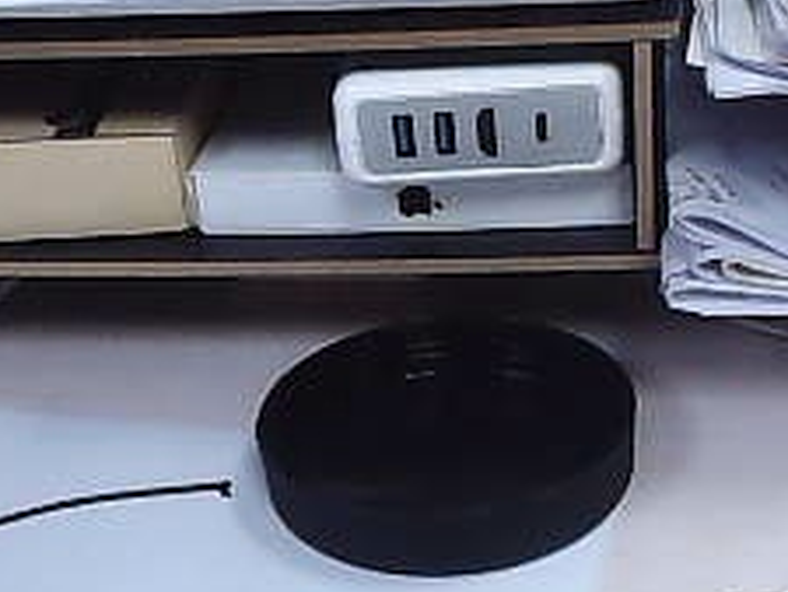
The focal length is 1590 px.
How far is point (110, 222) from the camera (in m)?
0.465
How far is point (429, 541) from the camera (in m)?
0.382
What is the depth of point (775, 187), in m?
0.414
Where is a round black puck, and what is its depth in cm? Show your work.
Location: (425, 446)
Endpoints: (260, 446), (632, 446)
Apparent size = 632 − 260 = 372 px
Physical size ≈ 9.7 cm
Distance = focal length × physical size / apparent size = 1590 × 9.7 / 372 = 41.5 cm
